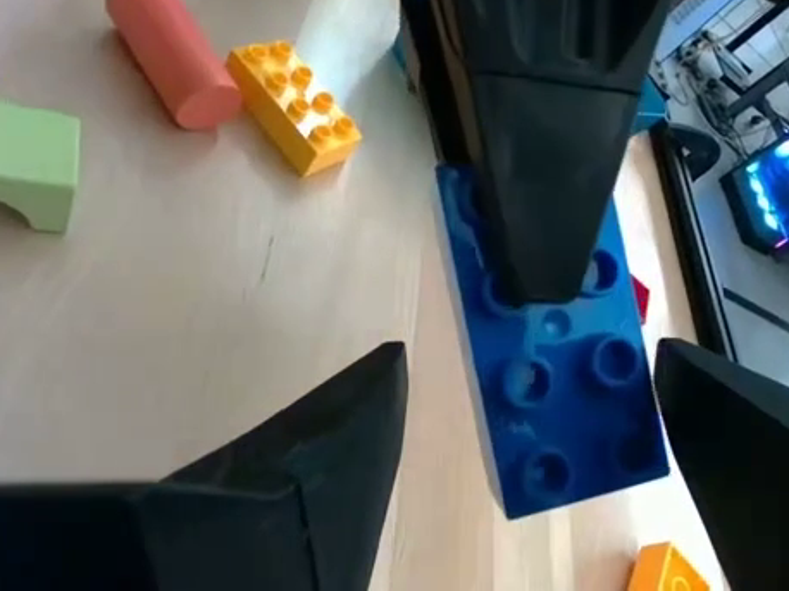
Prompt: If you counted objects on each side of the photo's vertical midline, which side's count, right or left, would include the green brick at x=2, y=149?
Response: left

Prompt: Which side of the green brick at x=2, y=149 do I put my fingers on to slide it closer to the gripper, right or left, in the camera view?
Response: left

